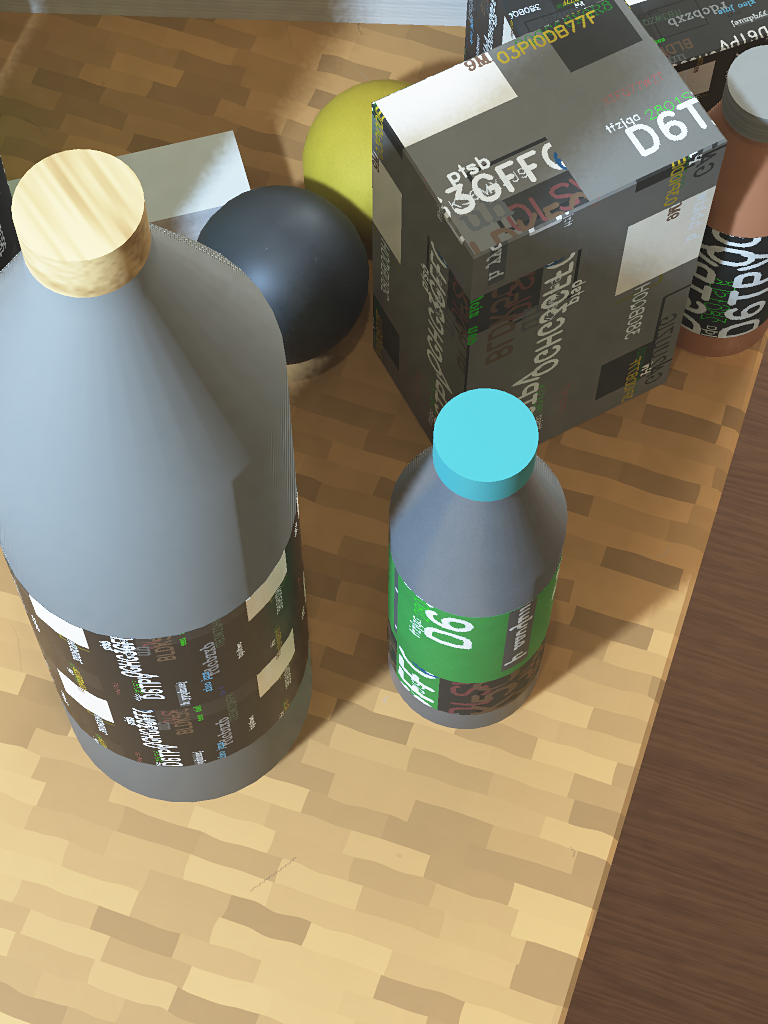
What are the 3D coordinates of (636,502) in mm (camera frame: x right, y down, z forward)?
(94, -4, 798)

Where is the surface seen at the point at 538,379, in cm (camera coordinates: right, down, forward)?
(5.4, -4.7, 75.7)

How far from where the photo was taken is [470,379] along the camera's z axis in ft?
2.389

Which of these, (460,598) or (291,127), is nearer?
(460,598)

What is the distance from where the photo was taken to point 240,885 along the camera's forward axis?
29.00 inches

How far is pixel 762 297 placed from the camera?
0.790 metres

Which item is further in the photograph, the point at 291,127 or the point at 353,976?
the point at 291,127

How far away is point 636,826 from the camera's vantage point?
162.1cm

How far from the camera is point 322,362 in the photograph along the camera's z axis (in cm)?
82.3

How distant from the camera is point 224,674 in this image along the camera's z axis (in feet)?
2.132

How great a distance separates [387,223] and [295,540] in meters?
0.143

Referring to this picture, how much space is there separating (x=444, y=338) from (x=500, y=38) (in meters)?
0.147

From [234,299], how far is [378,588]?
0.257 m

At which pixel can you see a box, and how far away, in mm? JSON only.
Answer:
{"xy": [540, 220], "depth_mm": 661}

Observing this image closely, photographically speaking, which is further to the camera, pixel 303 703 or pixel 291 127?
pixel 291 127

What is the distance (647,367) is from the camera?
0.797 meters

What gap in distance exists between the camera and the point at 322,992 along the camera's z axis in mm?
721

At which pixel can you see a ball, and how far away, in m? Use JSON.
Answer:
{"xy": [296, 263], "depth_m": 0.768}

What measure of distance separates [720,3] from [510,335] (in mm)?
169
